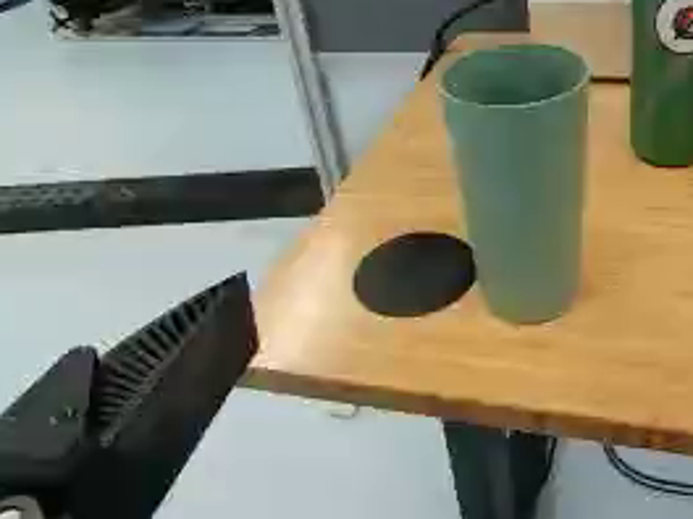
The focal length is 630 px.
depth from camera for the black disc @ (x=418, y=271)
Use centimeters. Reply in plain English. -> Seen from the camera, the black disc @ (x=418, y=271) lies at a depth of 47.2 cm.
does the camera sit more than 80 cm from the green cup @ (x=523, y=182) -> no
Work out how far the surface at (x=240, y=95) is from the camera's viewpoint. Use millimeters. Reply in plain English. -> In this image, the depth of the surface at (x=240, y=95) is roughly 2508 mm.
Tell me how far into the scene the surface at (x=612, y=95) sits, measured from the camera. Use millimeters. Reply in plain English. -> The surface at (x=612, y=95) sits 614 mm from the camera.
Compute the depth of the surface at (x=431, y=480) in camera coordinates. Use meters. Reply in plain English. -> Relative to the camera, the surface at (x=431, y=480) sits at a depth of 1.088 m.
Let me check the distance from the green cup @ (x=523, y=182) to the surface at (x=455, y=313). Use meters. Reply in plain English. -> The vector from the green cup @ (x=523, y=182) to the surface at (x=455, y=313) has a length of 0.127 m.
